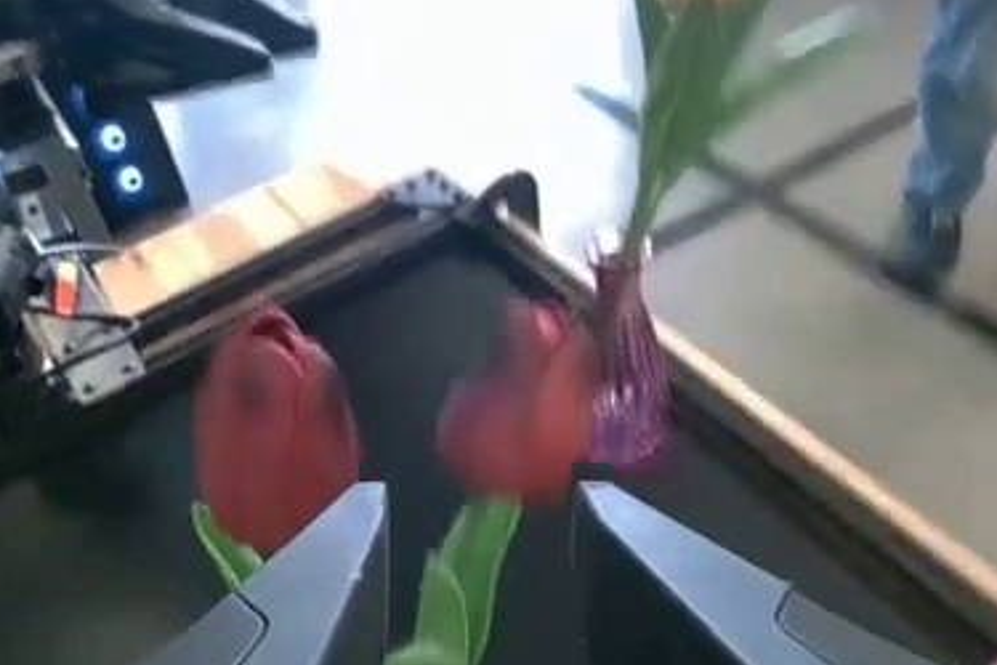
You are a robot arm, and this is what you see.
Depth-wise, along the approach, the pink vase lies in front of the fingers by 15 in.
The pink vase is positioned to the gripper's right.
